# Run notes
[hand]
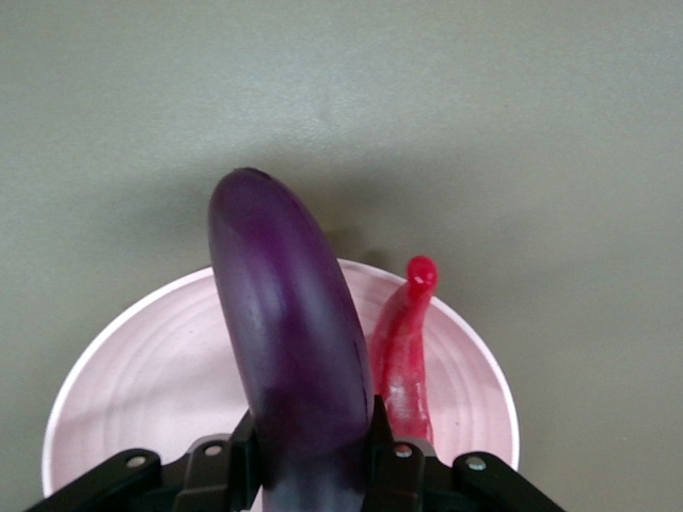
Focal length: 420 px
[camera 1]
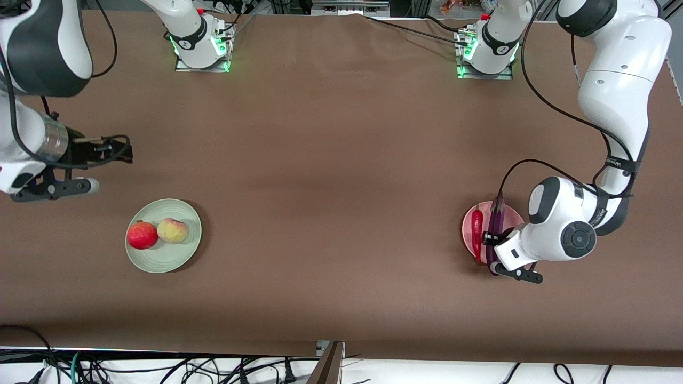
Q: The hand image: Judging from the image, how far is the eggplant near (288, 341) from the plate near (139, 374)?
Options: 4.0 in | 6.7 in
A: 4.0 in
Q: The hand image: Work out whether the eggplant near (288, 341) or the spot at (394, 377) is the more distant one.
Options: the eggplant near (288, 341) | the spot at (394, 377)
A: the spot at (394, 377)
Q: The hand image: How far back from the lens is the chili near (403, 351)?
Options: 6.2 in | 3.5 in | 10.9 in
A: 6.2 in
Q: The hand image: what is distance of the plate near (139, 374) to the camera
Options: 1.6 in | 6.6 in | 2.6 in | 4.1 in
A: 6.6 in
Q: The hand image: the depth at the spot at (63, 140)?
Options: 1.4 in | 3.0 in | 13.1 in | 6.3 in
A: 6.3 in
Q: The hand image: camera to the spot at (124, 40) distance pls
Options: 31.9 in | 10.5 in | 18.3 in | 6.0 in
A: 6.0 in
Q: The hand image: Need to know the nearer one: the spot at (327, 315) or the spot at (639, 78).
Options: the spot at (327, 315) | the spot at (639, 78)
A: the spot at (327, 315)
